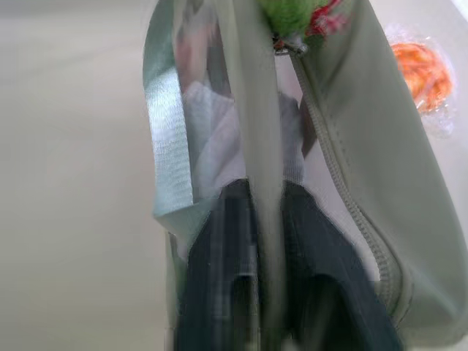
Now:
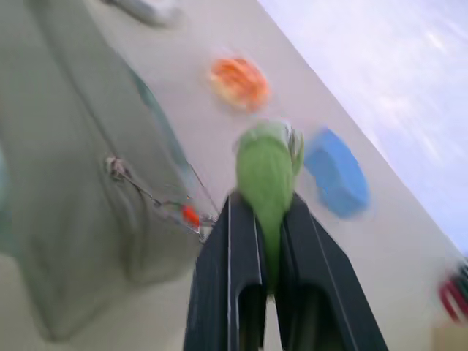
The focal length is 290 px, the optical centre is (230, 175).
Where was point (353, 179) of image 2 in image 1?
out of view
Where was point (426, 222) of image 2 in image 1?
out of view
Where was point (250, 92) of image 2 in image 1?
[431, 87]
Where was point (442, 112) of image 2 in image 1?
out of view
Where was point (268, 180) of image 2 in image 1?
moved
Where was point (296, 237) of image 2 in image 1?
on the gripper
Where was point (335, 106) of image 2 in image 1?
out of view
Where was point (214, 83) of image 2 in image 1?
hidden
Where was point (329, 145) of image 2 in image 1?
out of view
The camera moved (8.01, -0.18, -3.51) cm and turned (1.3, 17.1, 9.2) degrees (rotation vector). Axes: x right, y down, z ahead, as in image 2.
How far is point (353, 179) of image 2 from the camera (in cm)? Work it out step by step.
In image 1: out of view, so can't triangulate
Estimated depth ~ 40.1 cm
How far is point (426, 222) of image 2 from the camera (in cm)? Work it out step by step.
In image 1: out of view, so can't triangulate
Estimated depth ~ 53.5 cm
